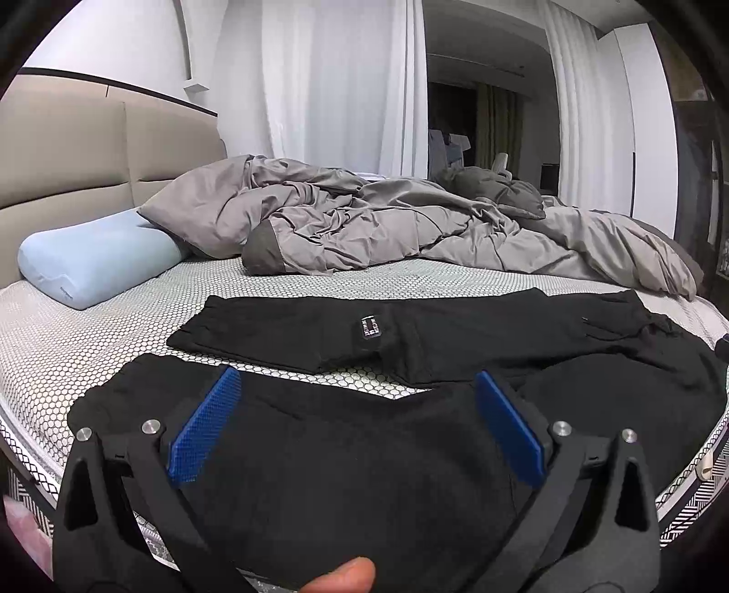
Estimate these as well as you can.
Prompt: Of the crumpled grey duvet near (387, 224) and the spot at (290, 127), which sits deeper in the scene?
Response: The spot at (290, 127).

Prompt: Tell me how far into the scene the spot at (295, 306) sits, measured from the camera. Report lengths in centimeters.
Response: 46.1 cm.

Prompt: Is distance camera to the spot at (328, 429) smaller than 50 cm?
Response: Yes.

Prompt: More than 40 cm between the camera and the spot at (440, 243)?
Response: Yes.

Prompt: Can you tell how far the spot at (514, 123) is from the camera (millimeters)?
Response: 3752 mm.

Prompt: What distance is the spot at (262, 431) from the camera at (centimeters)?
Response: 20.2 cm.

